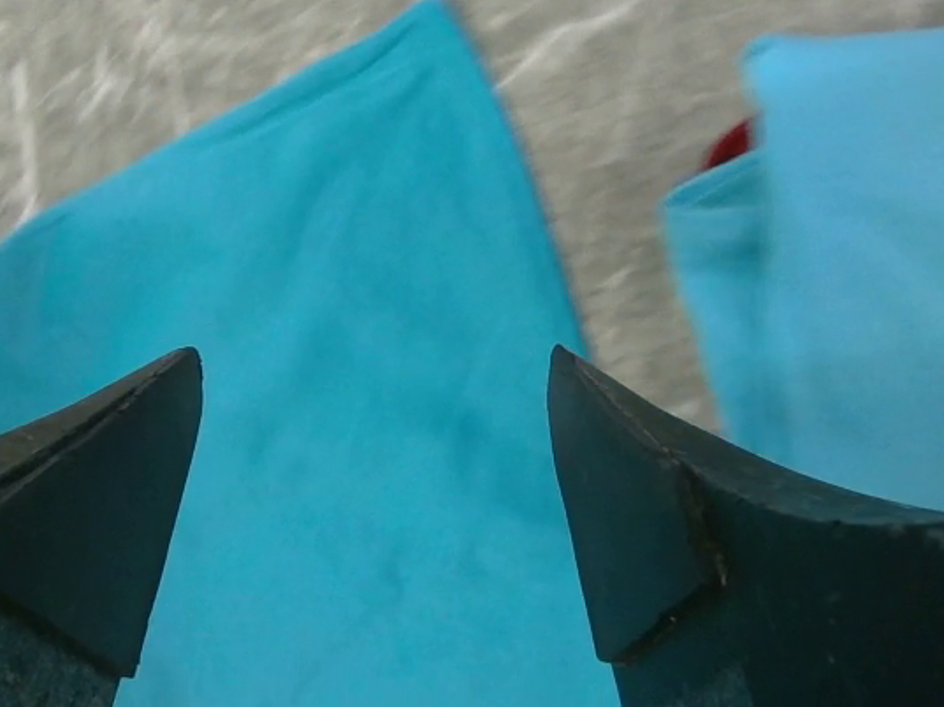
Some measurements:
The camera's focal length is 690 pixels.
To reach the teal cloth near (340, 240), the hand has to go left.
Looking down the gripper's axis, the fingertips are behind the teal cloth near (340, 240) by 16.6 centimeters.
